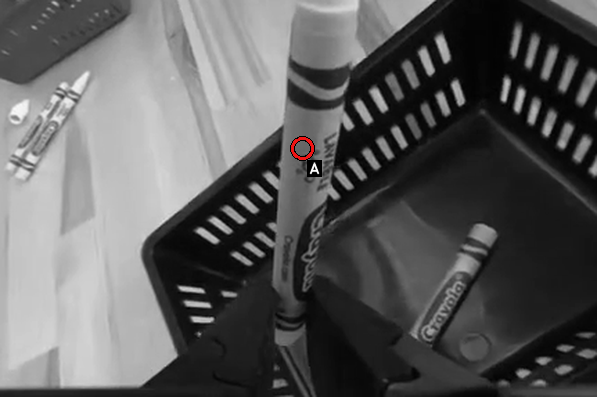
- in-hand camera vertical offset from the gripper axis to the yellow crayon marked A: up by 4.0 cm
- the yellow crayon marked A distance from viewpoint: 7.5 cm
